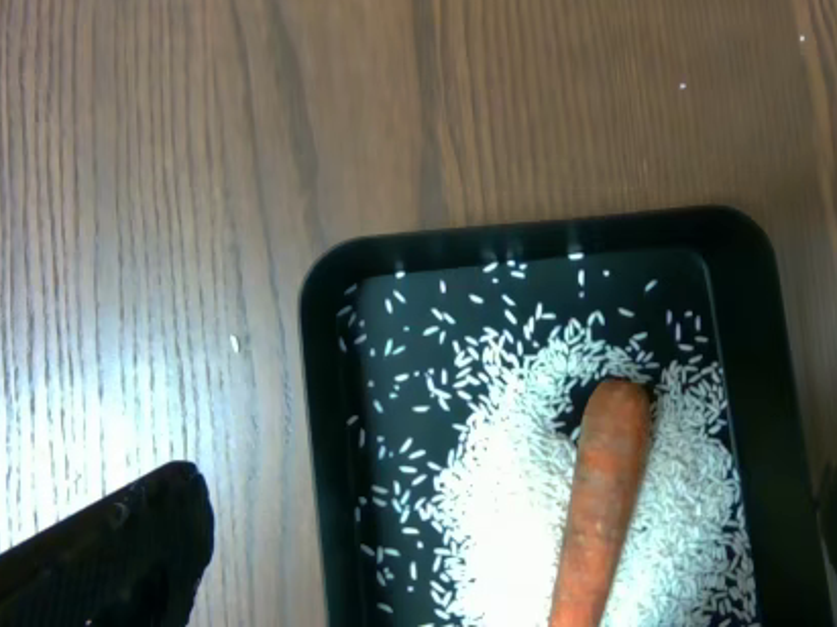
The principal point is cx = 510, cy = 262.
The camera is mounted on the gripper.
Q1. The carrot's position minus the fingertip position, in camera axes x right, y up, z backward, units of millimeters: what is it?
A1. (43, -26, -168)

